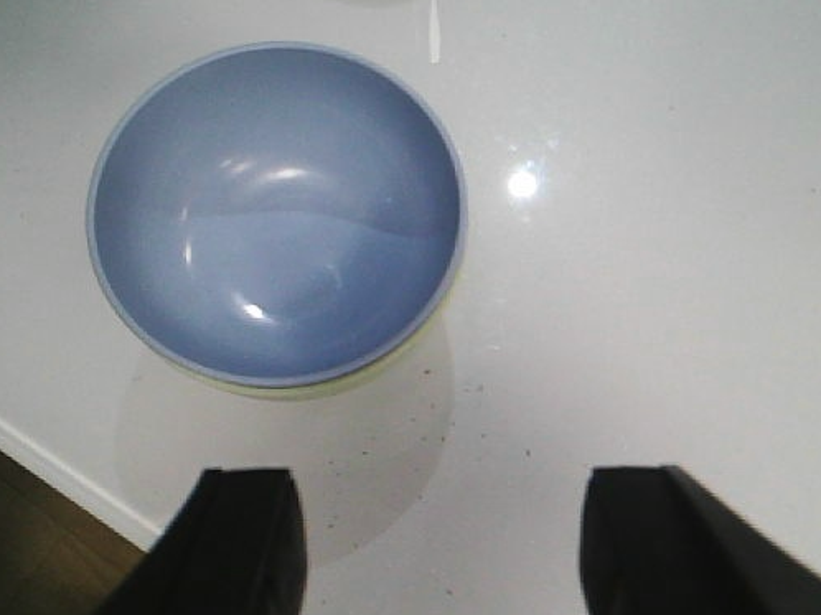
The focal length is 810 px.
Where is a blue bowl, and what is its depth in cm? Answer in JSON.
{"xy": [276, 201], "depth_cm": 35.2}
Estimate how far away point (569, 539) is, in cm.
31.2
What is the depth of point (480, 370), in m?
0.341
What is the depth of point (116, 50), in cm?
41.4
